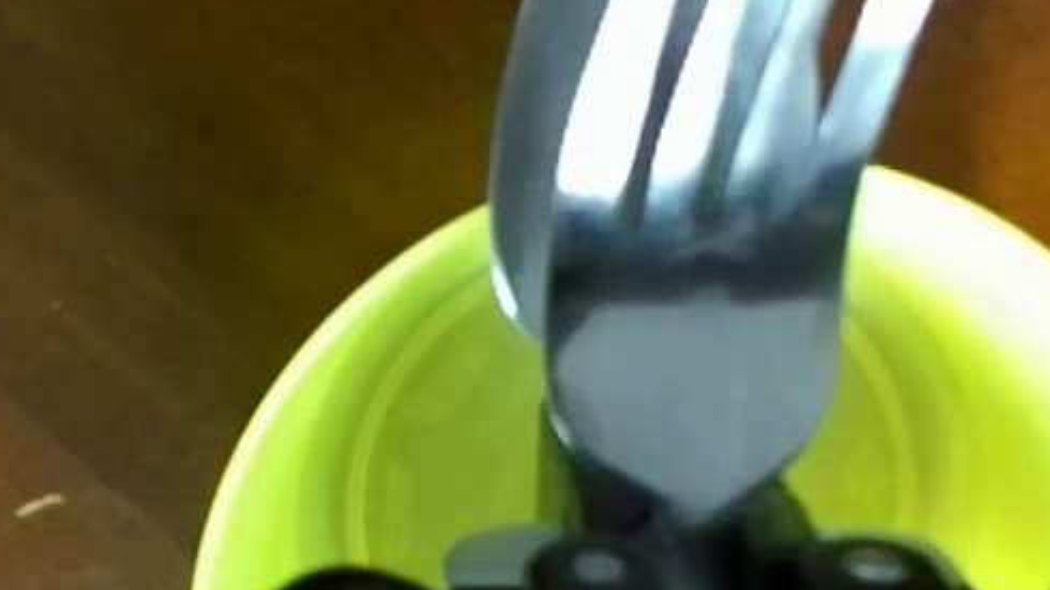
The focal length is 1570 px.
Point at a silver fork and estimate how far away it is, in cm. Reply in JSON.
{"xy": [709, 164], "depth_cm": 15.8}
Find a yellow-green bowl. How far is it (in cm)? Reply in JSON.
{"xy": [1005, 443], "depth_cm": 20.4}
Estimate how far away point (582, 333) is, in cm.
15.8
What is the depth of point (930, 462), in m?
0.216
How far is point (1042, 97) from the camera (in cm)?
21.3
